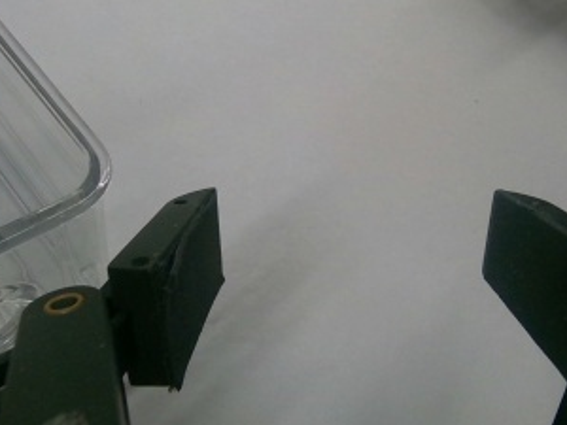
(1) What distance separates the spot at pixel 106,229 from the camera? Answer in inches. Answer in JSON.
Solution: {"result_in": 6}
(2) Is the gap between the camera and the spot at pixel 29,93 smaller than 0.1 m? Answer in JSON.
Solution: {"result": false}
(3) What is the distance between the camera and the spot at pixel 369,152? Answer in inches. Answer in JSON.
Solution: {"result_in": 8}
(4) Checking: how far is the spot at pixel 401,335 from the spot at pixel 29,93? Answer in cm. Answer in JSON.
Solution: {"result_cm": 18}
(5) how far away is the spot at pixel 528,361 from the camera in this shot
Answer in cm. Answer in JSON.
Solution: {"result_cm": 17}
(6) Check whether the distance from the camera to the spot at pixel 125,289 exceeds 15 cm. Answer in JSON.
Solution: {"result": false}
